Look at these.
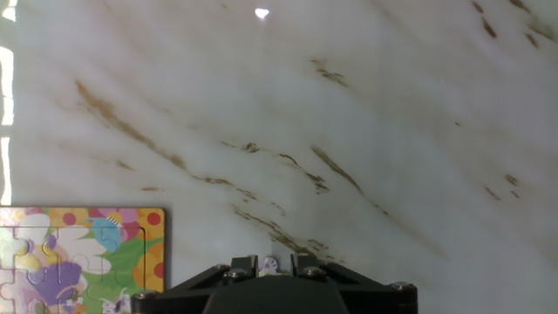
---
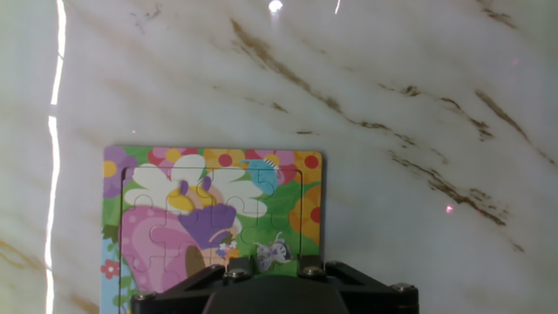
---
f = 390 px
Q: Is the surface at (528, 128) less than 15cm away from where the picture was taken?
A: no
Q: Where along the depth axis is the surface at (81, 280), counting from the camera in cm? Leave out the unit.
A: 27.4
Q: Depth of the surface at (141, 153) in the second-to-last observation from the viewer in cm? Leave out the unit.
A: 27.8
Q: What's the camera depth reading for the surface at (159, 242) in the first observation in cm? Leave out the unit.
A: 27.3
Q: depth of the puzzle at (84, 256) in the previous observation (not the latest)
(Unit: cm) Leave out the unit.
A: 27.3
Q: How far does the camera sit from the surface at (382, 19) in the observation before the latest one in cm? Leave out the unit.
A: 27.6
